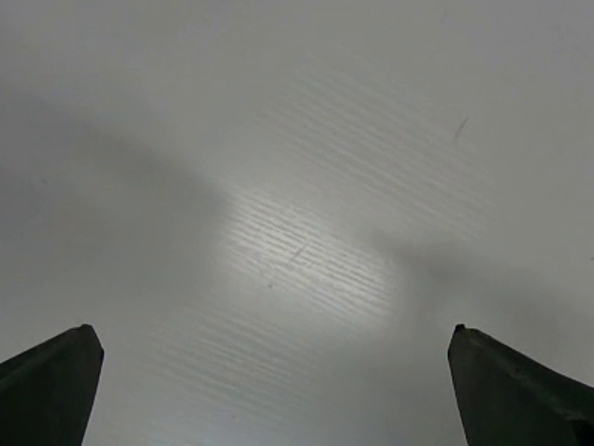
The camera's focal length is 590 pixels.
Pixel <275, 61> has a depth from the camera of 0.290 m.
The segment joining pixel <275, 61> and pixel <113, 329> has a length of 0.151 m.
Checking pixel <531, 386> against pixel <41, 50>, the farther from the camera turns out to be pixel <41, 50>.
distance from pixel <531, 386> to pixel <41, 50> is roughly 0.244 m
Along the camera's viewing axis, pixel <113, 329> is 0.283 m out.
From where the picture was taken, pixel <489, 412> is about 0.119 m away.
Measured point to point, pixel <68, 262> and pixel <489, 412> are 0.214 m apart.
From where the picture was taken, pixel <68, 262> is about 0.274 m away.
